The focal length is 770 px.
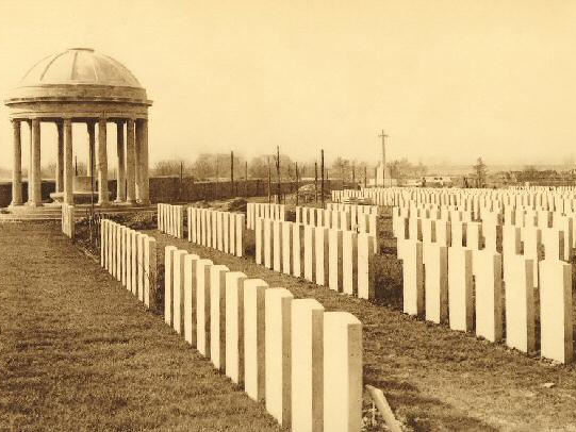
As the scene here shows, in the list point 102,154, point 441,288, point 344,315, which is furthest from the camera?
point 102,154

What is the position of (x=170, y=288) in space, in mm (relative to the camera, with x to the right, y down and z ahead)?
(-1511, 941, 10024)

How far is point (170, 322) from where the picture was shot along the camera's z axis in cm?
998

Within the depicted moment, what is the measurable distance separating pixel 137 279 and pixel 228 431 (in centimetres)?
704

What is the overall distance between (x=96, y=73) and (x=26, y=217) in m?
6.84

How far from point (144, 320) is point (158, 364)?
2.62 meters

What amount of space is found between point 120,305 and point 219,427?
6.09 m

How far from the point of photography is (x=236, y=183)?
58.8 meters

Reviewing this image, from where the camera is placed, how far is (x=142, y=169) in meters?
33.8

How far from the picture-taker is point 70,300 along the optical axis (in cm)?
1171

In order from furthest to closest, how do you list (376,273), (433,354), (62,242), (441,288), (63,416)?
(62,242)
(376,273)
(441,288)
(433,354)
(63,416)

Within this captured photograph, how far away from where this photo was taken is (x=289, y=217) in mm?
25317

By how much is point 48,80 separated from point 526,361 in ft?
93.0

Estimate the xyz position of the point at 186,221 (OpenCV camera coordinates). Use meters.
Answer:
(-3.69, 0.21, 28.34)

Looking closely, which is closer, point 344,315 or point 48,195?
point 344,315

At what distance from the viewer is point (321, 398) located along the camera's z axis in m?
5.32

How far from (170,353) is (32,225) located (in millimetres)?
22759

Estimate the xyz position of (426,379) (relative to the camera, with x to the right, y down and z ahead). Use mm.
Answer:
(1252, 1478, 6980)

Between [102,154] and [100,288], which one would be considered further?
[102,154]

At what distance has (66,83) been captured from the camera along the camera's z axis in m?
31.8

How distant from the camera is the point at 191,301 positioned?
8734 millimetres

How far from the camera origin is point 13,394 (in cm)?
661

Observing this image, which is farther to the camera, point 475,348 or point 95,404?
point 475,348
